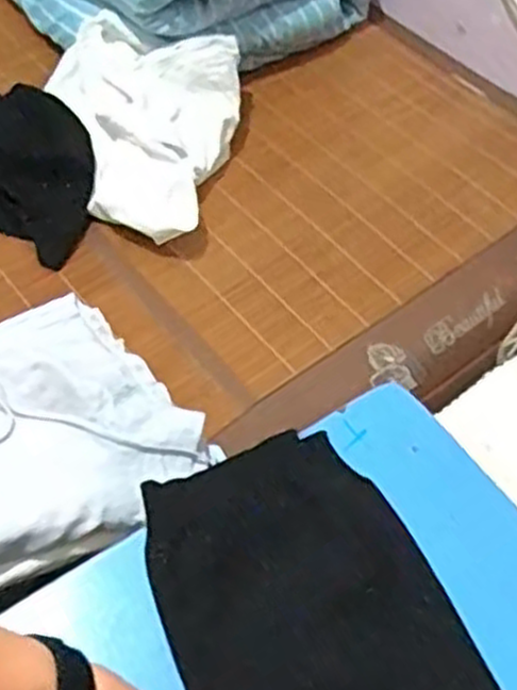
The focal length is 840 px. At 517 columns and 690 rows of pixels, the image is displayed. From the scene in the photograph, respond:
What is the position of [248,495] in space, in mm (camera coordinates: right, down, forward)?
(-8, 107, 604)

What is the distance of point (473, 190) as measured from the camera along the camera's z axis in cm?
129.5

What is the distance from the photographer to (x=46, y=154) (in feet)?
4.090

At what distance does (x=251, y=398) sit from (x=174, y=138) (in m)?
0.408

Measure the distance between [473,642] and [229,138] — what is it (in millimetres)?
875

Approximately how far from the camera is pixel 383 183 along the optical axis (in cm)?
131.2

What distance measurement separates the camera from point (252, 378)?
3.581ft

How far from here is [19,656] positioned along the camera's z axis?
375 mm

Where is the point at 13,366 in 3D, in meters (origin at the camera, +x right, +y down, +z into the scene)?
(-0.229, 0.020, 0.766)

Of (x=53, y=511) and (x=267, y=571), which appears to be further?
(x=53, y=511)

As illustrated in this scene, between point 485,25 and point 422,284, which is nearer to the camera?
point 422,284

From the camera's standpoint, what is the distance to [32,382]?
76.1 centimetres

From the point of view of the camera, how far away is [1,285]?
114.0 cm

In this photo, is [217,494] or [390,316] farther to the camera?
[390,316]

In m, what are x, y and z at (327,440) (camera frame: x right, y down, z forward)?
(0.050, 0.071, 0.639)

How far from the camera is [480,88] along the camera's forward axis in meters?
1.436

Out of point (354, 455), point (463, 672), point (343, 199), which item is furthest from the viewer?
point (343, 199)

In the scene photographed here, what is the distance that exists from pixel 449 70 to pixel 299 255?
0.508 m

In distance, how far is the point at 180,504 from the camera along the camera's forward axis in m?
0.595

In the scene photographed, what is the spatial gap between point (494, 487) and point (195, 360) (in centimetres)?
53.7

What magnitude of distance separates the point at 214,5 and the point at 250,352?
0.535 metres

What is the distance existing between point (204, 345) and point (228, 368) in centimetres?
4.6

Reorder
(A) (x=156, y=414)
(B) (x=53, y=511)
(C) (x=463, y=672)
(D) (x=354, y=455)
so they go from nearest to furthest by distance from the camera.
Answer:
1. (C) (x=463, y=672)
2. (D) (x=354, y=455)
3. (B) (x=53, y=511)
4. (A) (x=156, y=414)
